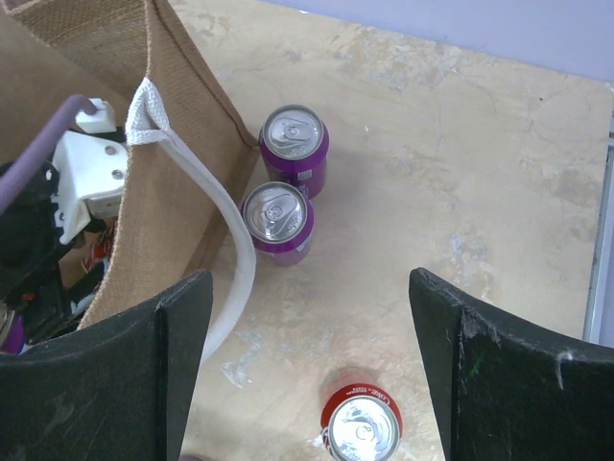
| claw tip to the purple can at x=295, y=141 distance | 211 millimetres |
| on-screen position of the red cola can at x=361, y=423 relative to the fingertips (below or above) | below |
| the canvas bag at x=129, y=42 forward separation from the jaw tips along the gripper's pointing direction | 165 millimetres |
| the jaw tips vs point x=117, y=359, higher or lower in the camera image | higher |
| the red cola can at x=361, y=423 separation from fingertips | 191 millimetres |
